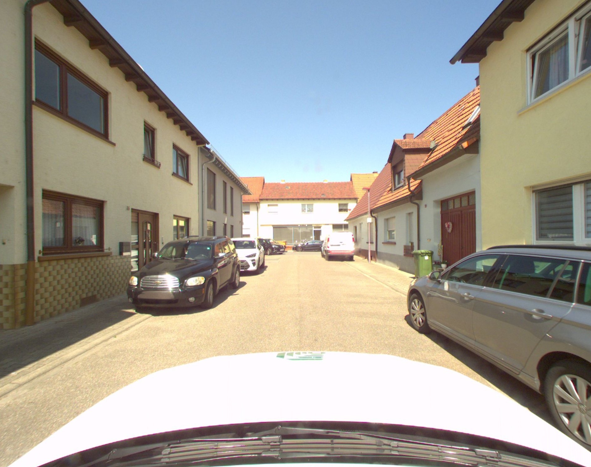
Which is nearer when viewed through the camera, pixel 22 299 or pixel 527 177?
pixel 22 299

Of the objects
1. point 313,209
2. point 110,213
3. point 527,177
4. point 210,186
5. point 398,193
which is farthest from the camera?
point 313,209

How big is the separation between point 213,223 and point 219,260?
11.0 meters

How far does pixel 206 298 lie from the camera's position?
658 centimetres

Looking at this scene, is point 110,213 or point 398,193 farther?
point 398,193

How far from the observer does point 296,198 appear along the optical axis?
38390 millimetres

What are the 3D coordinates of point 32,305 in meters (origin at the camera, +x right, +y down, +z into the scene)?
(-4.75, 1.28, 5.45)

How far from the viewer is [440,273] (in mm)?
4365

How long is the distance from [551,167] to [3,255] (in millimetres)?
10093

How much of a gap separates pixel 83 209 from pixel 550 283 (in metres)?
9.01

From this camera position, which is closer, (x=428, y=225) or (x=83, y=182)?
(x=83, y=182)

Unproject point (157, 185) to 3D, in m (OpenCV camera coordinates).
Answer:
(-4.86, -1.64, 10.64)

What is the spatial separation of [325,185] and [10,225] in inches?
1505

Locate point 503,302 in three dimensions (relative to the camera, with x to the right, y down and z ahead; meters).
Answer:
(2.04, 0.67, 2.94)

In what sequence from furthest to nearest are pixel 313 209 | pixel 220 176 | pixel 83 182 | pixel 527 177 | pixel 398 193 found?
pixel 313 209
pixel 220 176
pixel 398 193
pixel 83 182
pixel 527 177

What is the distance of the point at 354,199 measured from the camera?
38353 millimetres

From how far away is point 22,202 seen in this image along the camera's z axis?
5.46 m

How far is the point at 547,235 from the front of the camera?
6221 mm

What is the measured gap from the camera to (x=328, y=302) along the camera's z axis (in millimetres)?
7089

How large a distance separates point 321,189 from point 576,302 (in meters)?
39.1

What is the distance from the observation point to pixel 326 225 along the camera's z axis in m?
38.5

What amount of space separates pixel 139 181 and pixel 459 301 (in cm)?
934

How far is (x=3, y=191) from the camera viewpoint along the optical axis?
209 inches
